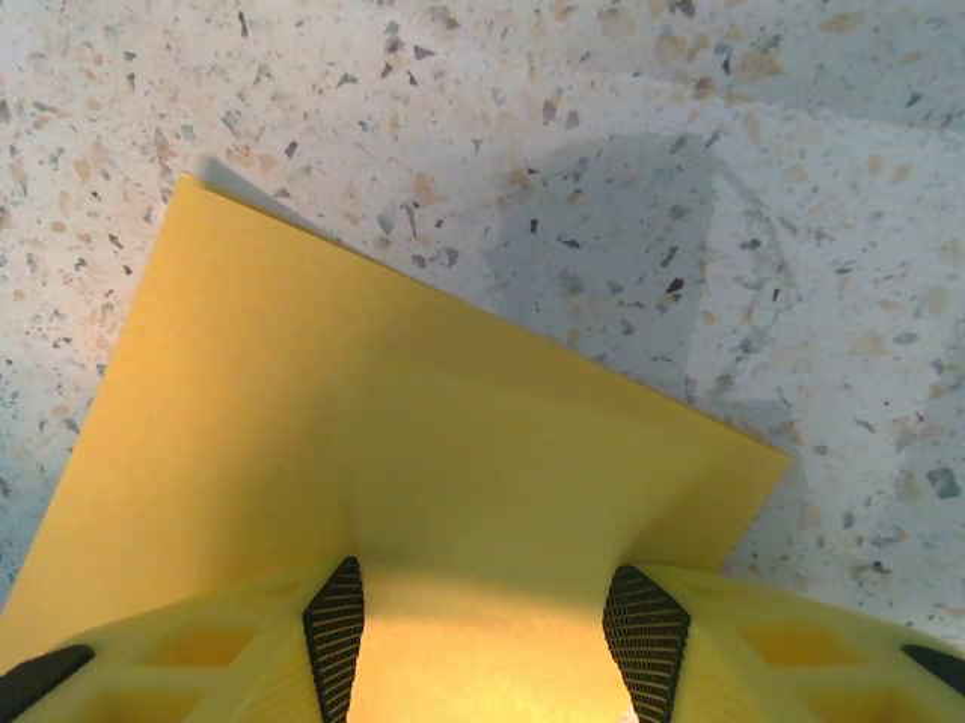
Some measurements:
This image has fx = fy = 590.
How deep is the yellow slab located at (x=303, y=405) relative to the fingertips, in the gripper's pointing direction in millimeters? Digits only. 11
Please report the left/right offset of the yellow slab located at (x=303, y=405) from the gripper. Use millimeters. left: 29
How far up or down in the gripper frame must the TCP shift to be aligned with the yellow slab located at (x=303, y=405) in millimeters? up: 27
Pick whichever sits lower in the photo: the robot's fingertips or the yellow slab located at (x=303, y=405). the robot's fingertips
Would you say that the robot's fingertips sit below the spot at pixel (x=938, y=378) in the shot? yes
